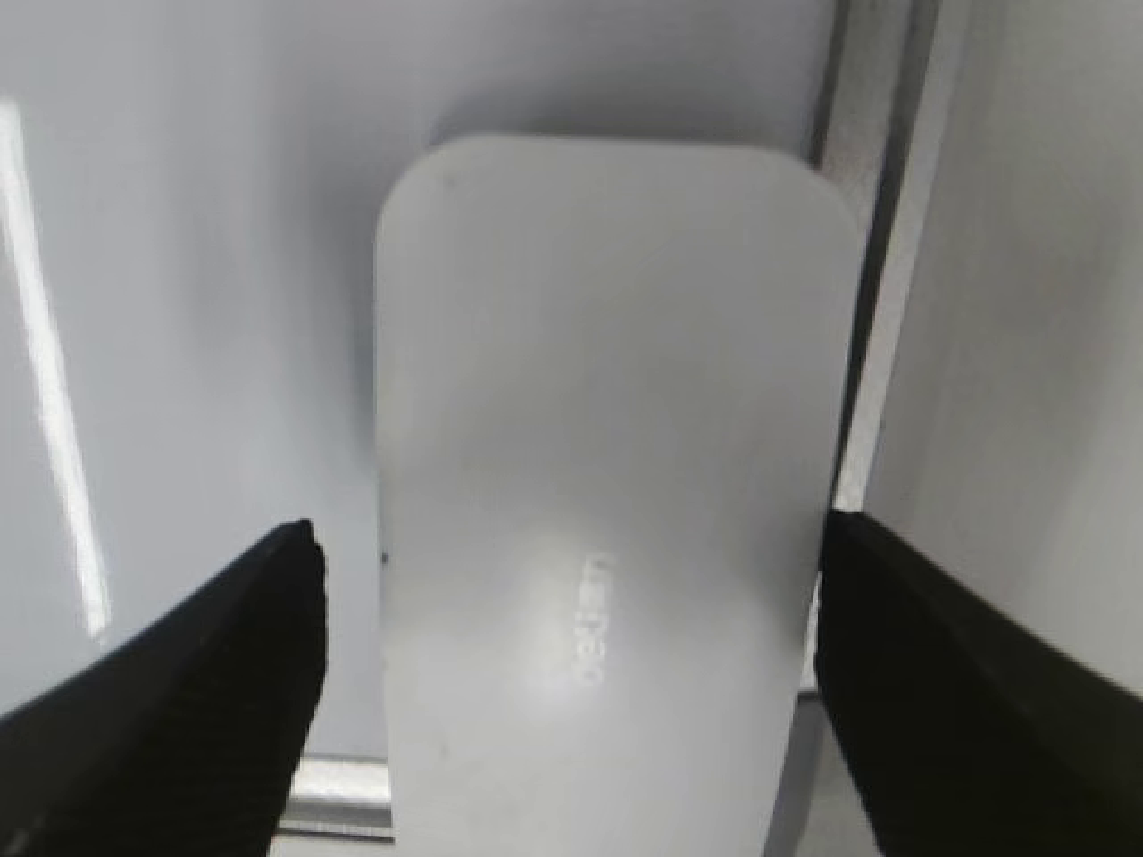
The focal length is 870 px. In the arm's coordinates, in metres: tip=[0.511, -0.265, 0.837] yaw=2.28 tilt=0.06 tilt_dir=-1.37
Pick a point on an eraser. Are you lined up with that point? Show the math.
Eraser: at (609, 445)
Where the gripper would land: (567, 577)
Error right in the image: about 0.006 m
Error up in the image: about 0.019 m
Image right, in the arm's axes = (cos(yaw), sin(yaw)) = (cos(2.28), sin(2.28)) = (-0.651, 0.759)
Image up, in the arm's axes = (-sin(yaw), cos(yaw)) = (-0.759, -0.651)
Move = error right * image right + error up * image up = 0.006 * (-0.651, 0.759) + 0.019 * (-0.759, -0.651) = (-0.018, -0.008) m
New position = tip + move = (0.511, -0.265) + (-0.018, -0.008) = (0.493, -0.273) m
Distance to move = sqrt((-0.018)^2 + (-0.008)^2) = 0.01970 m
Lined up (within 0.02 m)? 0.01970 < 0.02, so yes
